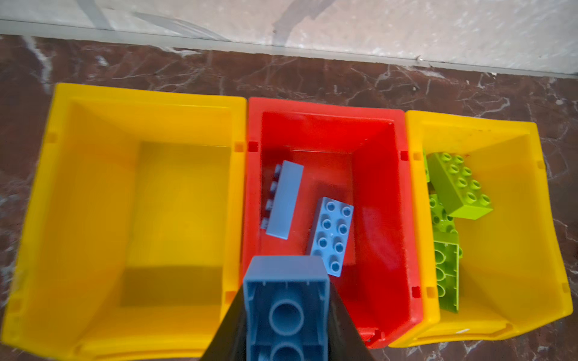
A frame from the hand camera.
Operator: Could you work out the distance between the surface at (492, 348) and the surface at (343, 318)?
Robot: 27.6 centimetres
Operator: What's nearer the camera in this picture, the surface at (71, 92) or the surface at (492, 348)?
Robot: The surface at (71, 92)
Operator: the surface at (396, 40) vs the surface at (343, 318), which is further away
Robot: The surface at (396, 40)
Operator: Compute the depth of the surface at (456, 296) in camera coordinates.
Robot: 17.5 centimetres
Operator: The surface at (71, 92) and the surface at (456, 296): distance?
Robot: 32.3 centimetres
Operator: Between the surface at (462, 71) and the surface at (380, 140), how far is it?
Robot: 20.6 centimetres
